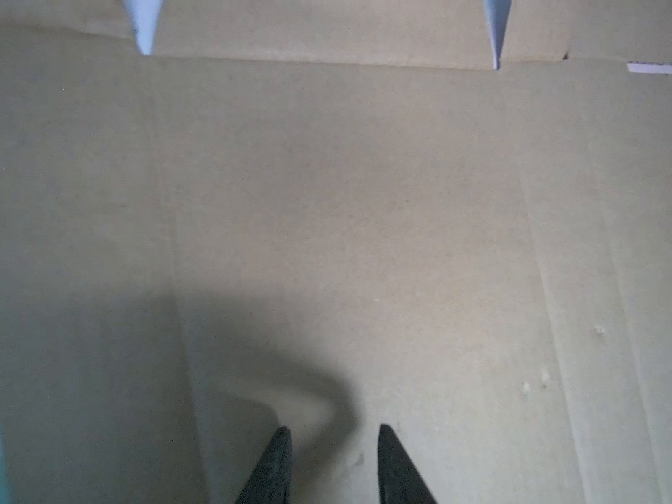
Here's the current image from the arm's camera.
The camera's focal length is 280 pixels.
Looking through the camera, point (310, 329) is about 10.7cm away.
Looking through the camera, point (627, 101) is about 18.9cm away.
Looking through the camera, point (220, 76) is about 11.3cm away.
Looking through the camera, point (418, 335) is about 12.1cm away.
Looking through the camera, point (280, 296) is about 10.5cm away.
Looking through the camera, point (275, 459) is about 7.3cm away.
